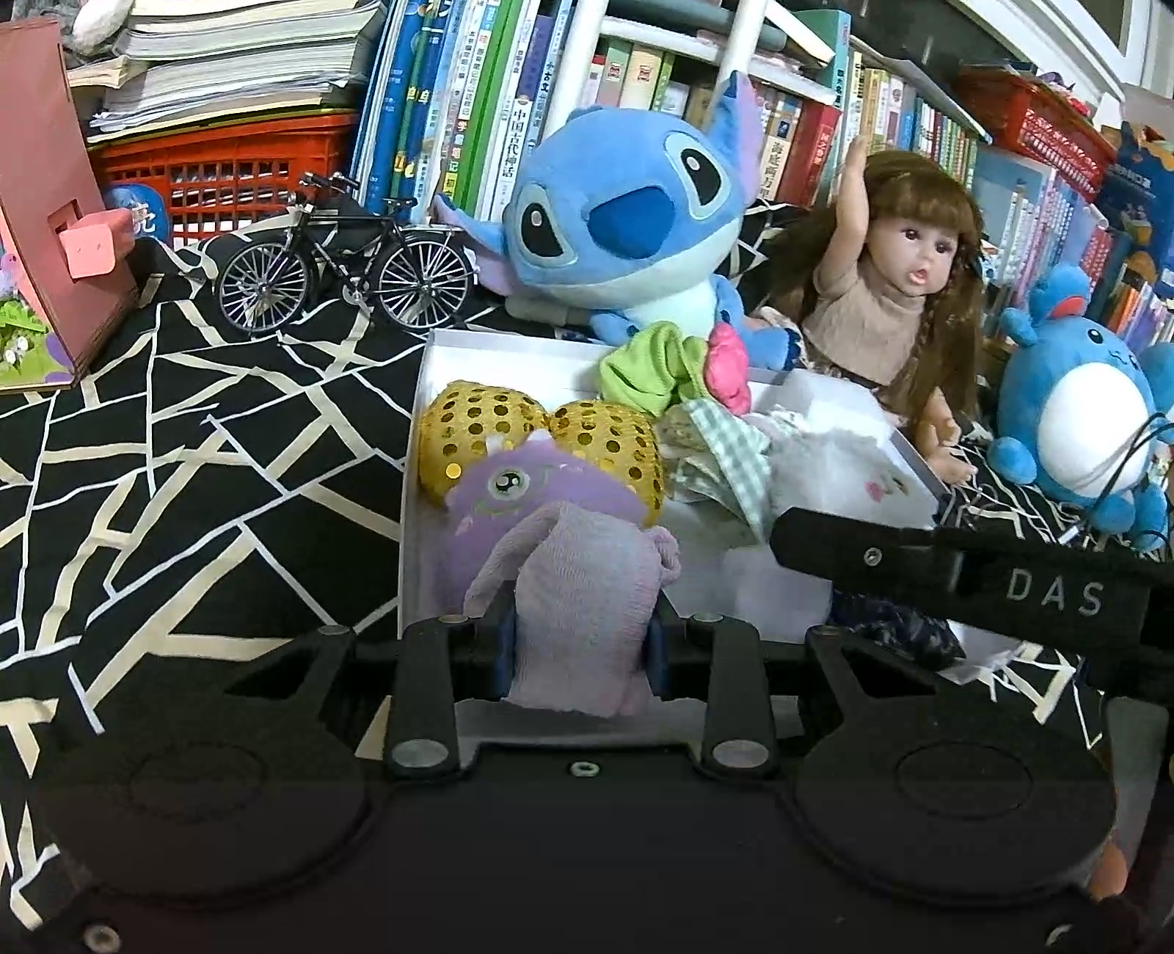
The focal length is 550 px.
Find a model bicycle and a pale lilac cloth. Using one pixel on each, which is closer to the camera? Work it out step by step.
Model bicycle: at (344, 256), depth ≈ 32.7 cm
Pale lilac cloth: at (580, 587), depth ≈ 11.8 cm
Depths: 11.8 < 32.7
Closer: pale lilac cloth
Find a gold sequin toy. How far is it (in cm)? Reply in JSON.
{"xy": [607, 445], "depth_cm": 23.3}
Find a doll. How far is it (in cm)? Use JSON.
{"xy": [902, 293], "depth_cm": 34.0}
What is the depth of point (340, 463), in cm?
23.8
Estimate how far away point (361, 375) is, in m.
0.299
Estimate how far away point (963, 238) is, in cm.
30.8
